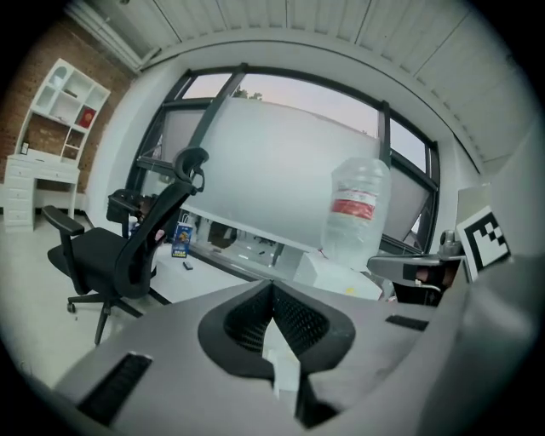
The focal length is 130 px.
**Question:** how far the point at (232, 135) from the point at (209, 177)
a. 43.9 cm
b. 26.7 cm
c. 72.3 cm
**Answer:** a

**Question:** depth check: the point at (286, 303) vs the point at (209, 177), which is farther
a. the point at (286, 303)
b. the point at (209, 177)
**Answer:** b

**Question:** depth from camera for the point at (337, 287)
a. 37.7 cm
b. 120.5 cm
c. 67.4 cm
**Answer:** a

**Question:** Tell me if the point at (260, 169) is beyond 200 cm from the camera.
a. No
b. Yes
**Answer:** a

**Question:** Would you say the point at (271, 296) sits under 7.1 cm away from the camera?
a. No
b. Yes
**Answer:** a

